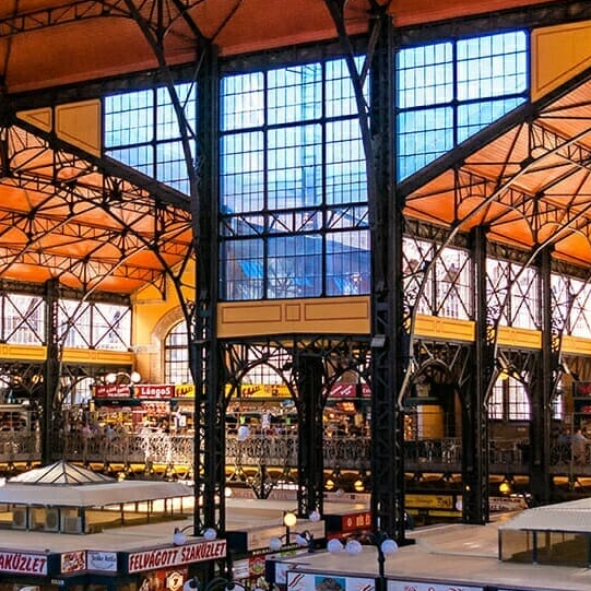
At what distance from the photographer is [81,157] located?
3654 centimetres

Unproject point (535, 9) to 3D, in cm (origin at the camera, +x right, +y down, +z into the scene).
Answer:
(575, -684, 3013)

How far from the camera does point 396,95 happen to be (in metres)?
31.7

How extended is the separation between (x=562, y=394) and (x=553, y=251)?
20.9 ft

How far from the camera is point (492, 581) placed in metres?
25.2

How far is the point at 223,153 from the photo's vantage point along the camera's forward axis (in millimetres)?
34220

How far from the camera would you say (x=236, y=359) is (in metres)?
34.1

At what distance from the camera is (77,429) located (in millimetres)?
55081

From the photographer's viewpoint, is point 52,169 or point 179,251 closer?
point 52,169

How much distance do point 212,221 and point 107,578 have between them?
9843 mm

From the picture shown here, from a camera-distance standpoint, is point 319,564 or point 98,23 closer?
point 319,564

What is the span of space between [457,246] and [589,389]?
43.7 ft

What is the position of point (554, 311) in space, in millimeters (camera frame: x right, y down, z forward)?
(9721, 608, 47750)

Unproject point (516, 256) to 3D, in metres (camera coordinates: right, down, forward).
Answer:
(7.64, -1.37, 43.92)

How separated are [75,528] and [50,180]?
10.8 meters

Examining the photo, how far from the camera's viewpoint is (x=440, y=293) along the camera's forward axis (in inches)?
1496

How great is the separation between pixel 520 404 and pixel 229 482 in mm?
12227

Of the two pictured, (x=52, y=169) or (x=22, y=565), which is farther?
(x=52, y=169)

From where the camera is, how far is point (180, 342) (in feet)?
201

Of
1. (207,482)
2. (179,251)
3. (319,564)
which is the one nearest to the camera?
(319,564)

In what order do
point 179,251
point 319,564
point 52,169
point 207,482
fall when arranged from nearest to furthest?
point 319,564
point 207,482
point 52,169
point 179,251

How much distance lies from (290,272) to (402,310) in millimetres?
3282

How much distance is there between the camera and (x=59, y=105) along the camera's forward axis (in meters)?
36.8
